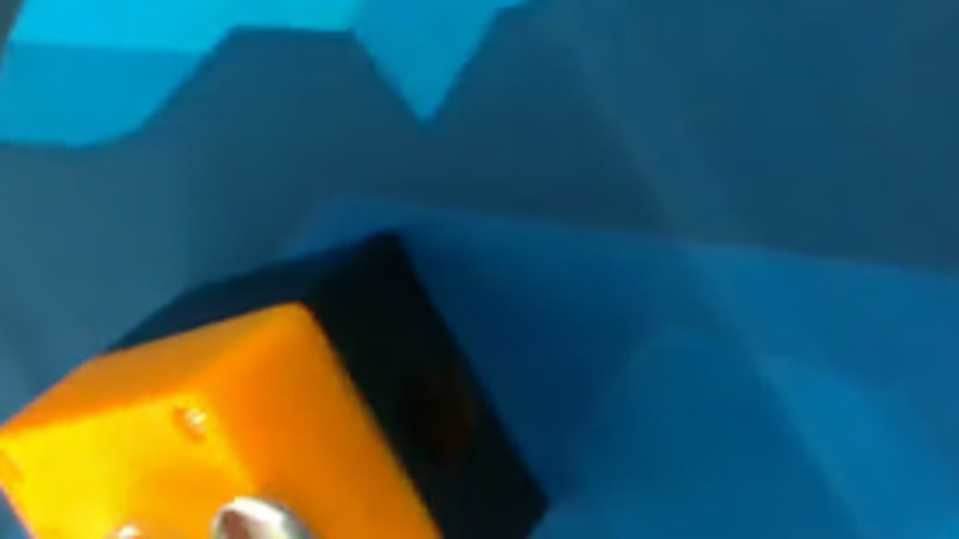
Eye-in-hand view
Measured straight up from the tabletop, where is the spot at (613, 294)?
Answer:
0.0 centimeters
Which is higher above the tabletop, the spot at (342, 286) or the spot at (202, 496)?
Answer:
the spot at (202, 496)
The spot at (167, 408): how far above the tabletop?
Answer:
6.3 centimeters
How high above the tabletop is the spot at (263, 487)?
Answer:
6.2 centimeters
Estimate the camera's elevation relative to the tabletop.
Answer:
22.3 centimeters
